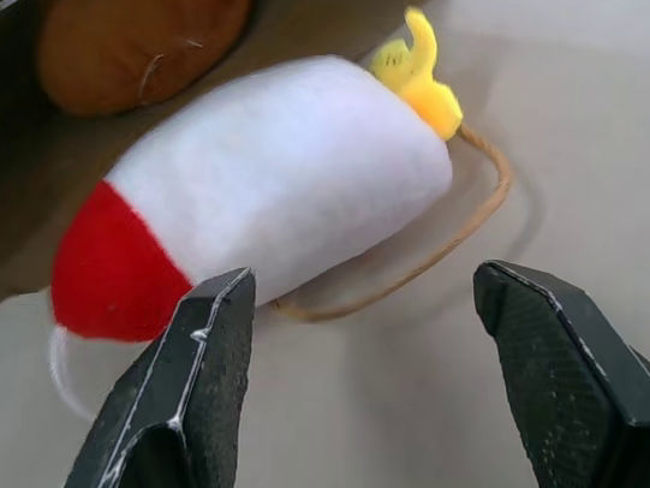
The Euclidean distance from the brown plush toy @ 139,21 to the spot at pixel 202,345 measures fifteen centimetres.
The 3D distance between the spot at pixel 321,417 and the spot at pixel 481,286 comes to five centimetres.
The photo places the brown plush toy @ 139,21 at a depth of seventeen centimetres.
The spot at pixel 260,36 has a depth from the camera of twenty centimetres.
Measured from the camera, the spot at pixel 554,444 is seven centimetres away.
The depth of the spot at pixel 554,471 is seven centimetres.
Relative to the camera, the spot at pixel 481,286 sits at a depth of ten centimetres.
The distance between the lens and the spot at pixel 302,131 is twelve centimetres.
